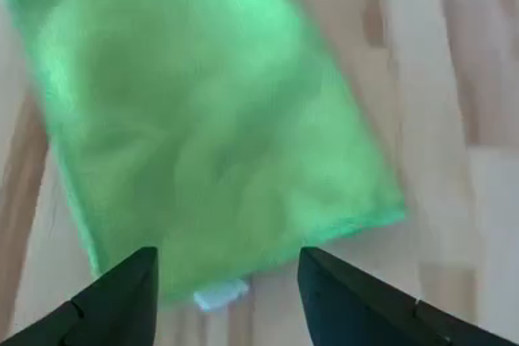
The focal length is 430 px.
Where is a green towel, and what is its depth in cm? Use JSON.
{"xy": [227, 170], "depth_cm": 19.7}
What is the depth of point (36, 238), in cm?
17.7
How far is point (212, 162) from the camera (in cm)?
19.7
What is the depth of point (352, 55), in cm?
24.4
